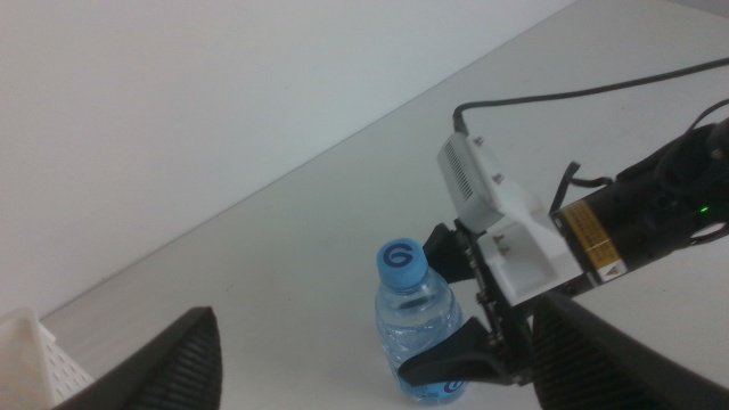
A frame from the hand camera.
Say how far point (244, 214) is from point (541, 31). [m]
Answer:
approximately 0.516 m
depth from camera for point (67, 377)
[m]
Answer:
approximately 0.422 m
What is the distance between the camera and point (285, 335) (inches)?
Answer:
approximately 19.9 in
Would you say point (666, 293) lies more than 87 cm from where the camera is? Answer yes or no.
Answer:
no
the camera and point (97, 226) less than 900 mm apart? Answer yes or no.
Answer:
yes
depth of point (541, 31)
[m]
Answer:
approximately 0.779 m
